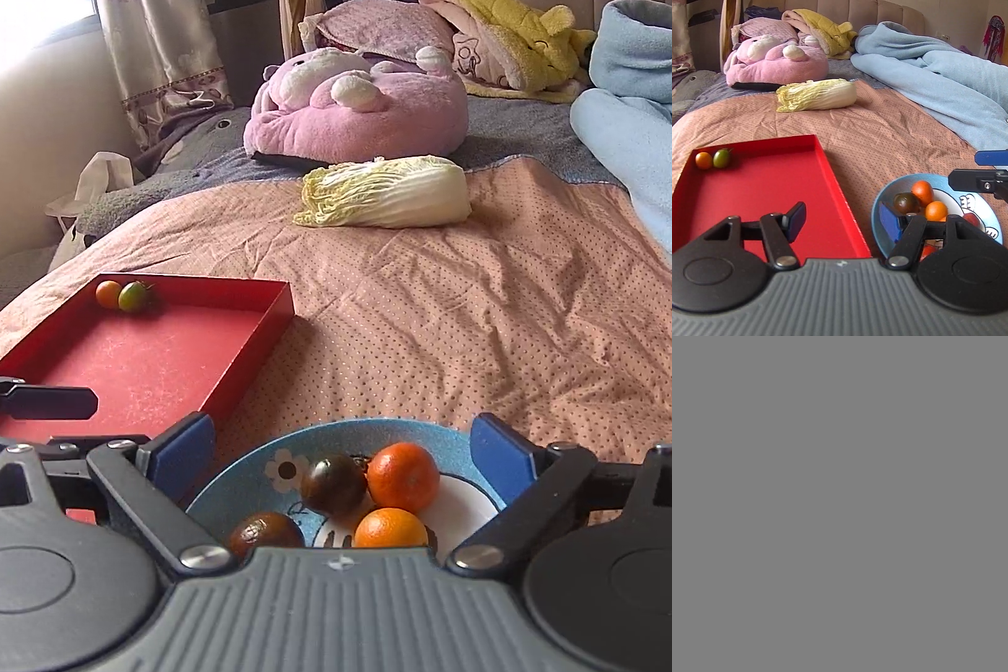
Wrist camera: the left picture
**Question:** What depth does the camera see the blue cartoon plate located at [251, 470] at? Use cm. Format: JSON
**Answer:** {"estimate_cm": 27}

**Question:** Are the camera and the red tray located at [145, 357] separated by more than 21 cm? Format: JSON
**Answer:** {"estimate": true}

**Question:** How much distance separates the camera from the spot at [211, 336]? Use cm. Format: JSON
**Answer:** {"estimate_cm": 40}

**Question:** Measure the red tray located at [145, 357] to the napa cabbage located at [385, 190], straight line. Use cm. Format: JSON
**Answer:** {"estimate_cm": 30}

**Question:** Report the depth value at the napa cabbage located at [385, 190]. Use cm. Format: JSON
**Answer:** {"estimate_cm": 48}

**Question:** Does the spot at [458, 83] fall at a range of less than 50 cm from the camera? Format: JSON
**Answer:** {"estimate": false}

